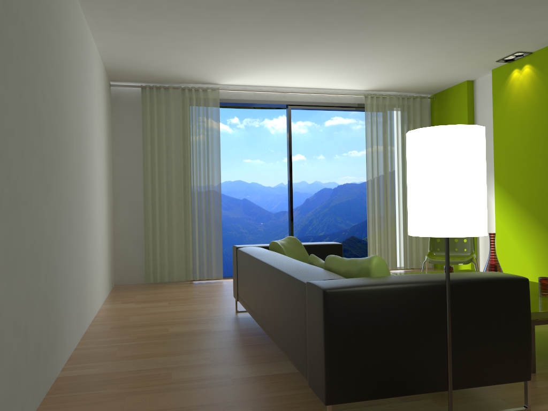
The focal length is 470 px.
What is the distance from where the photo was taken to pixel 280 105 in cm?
677

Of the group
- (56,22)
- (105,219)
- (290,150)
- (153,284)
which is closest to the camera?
(56,22)

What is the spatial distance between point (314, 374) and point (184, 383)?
90 cm

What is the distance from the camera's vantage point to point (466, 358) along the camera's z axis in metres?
2.09

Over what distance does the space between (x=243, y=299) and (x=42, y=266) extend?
1780 millimetres

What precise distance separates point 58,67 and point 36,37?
0.52 metres

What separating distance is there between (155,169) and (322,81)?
2.49 m

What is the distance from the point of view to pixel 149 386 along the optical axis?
2596 mm

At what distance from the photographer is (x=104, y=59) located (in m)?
5.23

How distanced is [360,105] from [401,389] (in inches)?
217

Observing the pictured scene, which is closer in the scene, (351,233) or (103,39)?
(103,39)

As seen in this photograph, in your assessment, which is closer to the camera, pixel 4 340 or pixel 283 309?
pixel 4 340

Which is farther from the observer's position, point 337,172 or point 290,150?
point 337,172

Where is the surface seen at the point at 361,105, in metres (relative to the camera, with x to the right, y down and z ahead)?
(1.29, -1.48, 7.00)

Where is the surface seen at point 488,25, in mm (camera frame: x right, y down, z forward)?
(2013, -1687, 4446)

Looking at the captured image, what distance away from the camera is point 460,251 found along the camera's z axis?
16.6 feet

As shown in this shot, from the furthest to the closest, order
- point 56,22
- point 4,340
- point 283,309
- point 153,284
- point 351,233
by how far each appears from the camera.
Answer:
point 351,233
point 153,284
point 56,22
point 283,309
point 4,340

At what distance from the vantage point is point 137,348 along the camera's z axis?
3.33 meters

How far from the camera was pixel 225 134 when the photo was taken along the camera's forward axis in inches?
502

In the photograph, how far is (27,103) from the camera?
2.25m

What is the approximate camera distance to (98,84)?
489cm

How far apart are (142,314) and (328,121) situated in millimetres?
9642

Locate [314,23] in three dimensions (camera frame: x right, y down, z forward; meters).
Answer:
(0.37, -1.66, 4.31)
